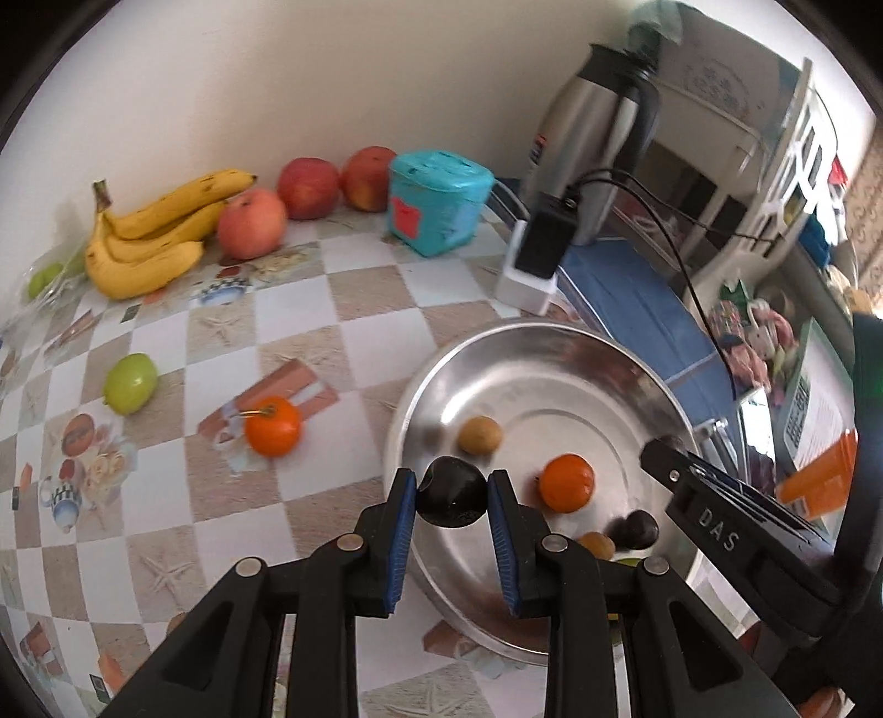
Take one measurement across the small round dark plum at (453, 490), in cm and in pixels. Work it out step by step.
Physical size ≈ 2.8 cm
Edges: (446, 528), (460, 458)
Apparent size = √((460 - 446)² + (528 - 458)²) = 71 px
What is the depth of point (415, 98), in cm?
31.3
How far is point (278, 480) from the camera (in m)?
0.18
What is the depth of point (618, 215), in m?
0.48
